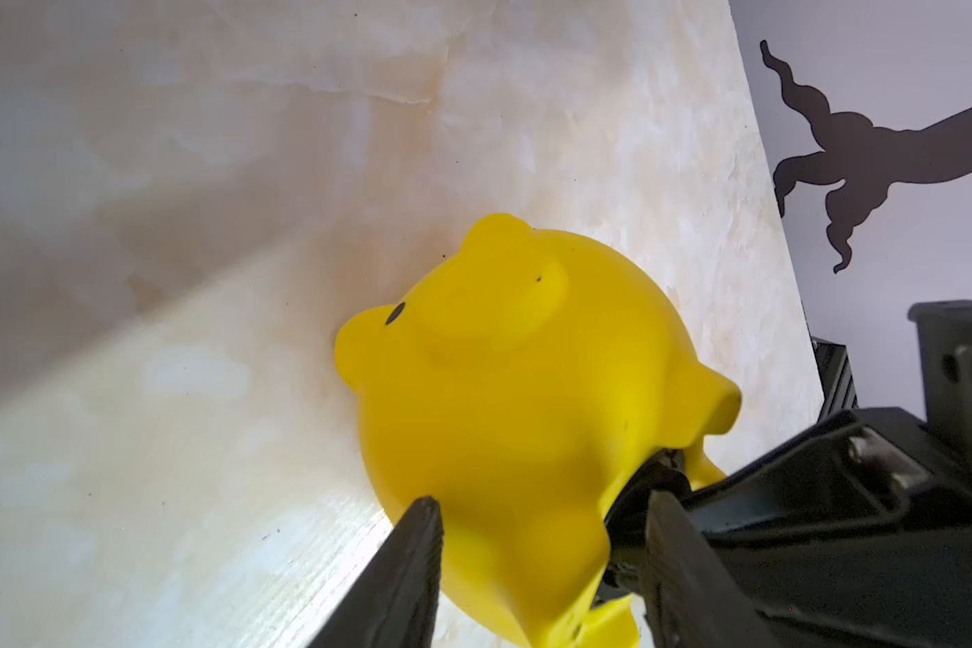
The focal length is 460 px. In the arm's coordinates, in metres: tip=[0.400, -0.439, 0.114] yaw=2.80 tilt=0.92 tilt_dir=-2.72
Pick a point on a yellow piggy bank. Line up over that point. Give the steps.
Yellow piggy bank: pixel (526, 375)
Spot straight below the gripper: (538, 523)
Error right in the image ≈ 0.004 m
Error up in the image ≈ 0.028 m
Image right, in the arm's axes = (cos(yaw), sin(yaw)) = (cos(2.80), sin(2.80)) = (-0.942, 0.335)
Image up, in the arm's axes = (-sin(yaw), cos(yaw)) = (-0.335, -0.942)
Move = error right × image right + error up × image up = 0.004 × (-0.942, 0.335) + 0.028 × (-0.335, -0.942) = (-0.013, -0.025) m
Target = tip + move = (0.400, -0.439) + (-0.013, -0.025) = (0.387, -0.464) m
Distance to move = √((-0.013)² + (-0.025)²) = 0.028 m
Lined up before the move (within 0.02 m)? 0.028 ≥ 0.02, so no
